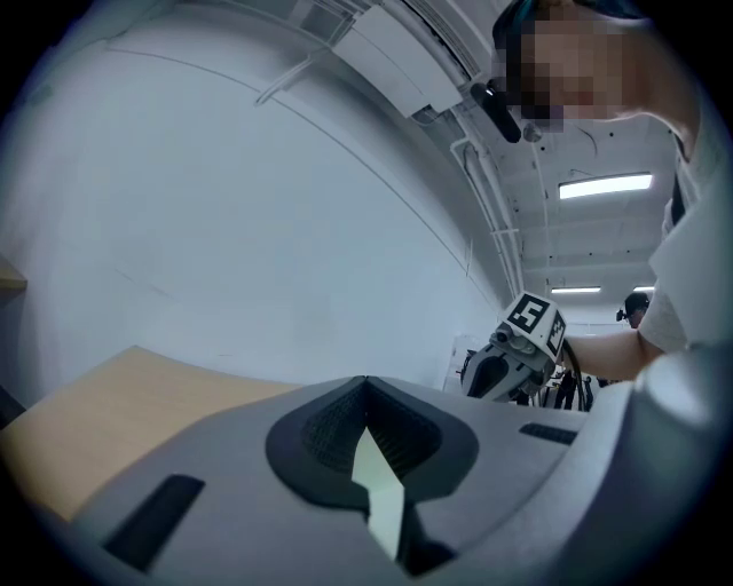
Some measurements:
Tell me how far into the scene the point at (400, 333) sits, measured from the camera. (in mm)
about 1245 millimeters
In this picture, how far from the camera is the point at (332, 256)? (in mm)
about 904 millimeters
Give me the depth of the point at (286, 324). (in mm)
about 748 millimeters
what is the distance from camera to the point at (434, 187) minus the distance to the point at (383, 141)
(in mm)
about 514 millimeters
Estimate the distance between the camera and the point at (274, 303). (in mm)
about 714 millimeters
What's the distance from my viewpoint to the point at (512, 310)? (in mm)
about 225 millimeters
How long would a straight line from the point at (332, 256) to the point at (383, 141) be? (in mm)
about 1213 millimeters
